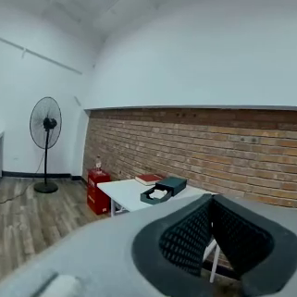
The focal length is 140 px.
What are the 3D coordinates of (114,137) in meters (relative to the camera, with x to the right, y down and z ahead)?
(-0.494, -0.153, 2.137)

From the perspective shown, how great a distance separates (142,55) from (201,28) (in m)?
0.840

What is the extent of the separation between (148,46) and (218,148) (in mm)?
1526

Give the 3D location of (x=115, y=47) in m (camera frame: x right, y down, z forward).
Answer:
(-0.742, -1.764, 2.308)

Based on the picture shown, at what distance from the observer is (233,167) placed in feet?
2.903

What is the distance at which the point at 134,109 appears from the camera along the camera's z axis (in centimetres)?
182.3

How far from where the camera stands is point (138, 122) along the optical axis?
173.9 centimetres

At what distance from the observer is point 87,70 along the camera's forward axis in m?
2.842

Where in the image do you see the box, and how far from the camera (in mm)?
(154, 194), 890 mm

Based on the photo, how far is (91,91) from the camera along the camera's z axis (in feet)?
8.961

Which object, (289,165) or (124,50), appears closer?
(289,165)

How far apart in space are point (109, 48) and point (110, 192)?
2755mm

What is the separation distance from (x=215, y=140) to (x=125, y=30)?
258.1 cm

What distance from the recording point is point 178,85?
1137 mm

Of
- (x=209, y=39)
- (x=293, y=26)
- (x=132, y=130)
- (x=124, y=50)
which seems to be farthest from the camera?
(x=124, y=50)

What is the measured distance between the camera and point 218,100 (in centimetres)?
85.8

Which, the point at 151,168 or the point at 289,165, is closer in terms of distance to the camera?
the point at 289,165

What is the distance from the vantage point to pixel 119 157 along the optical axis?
2.001 meters
